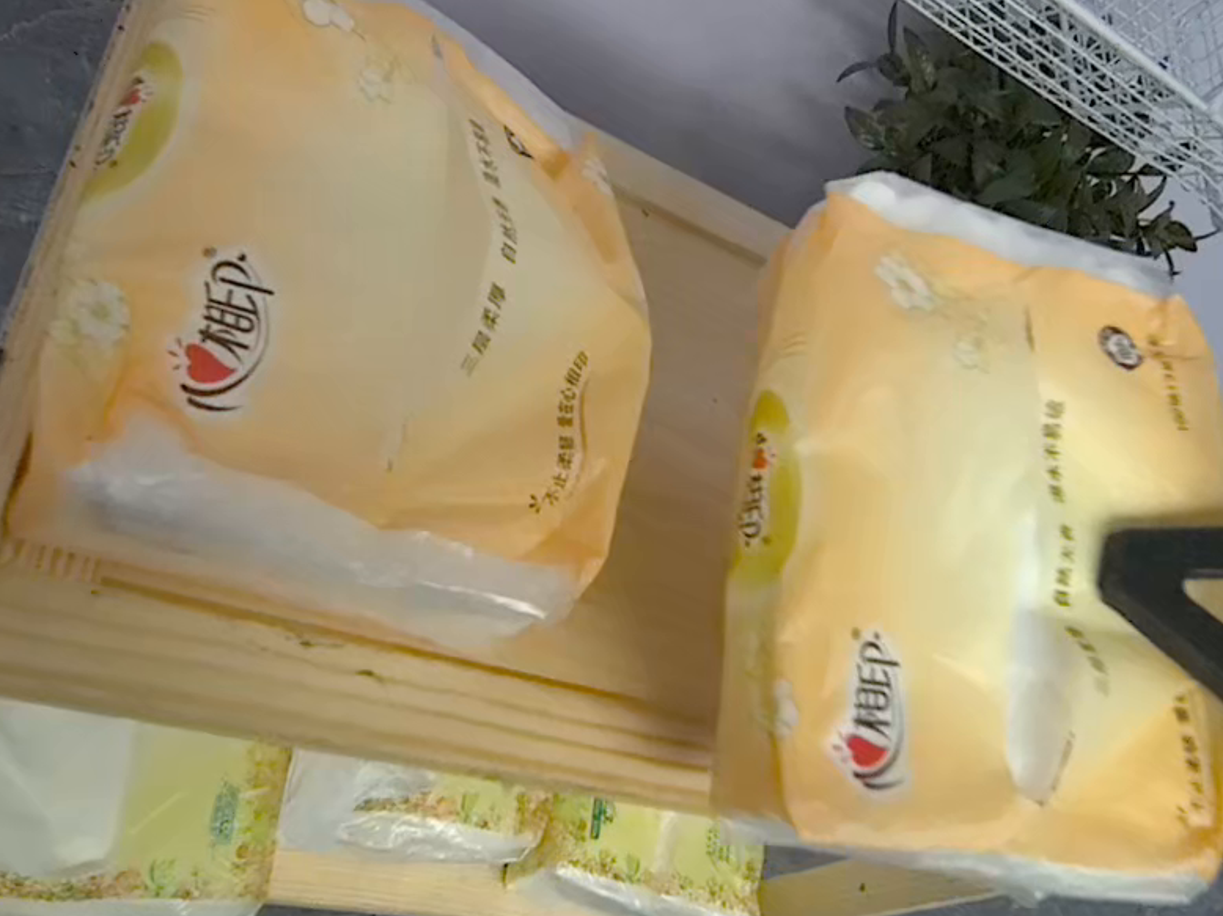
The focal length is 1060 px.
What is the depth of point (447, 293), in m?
0.200
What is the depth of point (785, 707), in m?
0.192
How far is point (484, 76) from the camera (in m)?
0.247
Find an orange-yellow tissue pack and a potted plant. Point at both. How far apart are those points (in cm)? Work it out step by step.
Orange-yellow tissue pack: pixel (987, 399), depth ≈ 22.1 cm
Potted plant: pixel (965, 131), depth ≈ 51.5 cm
Difference across the image ≈ 15.7 cm
Depth difference = 51.5 - 22.1 = 29.4 cm
Straight-line distance = √(difference across the image² + depth difference²) = √(15.7² + 29.4²) = 33.3 cm
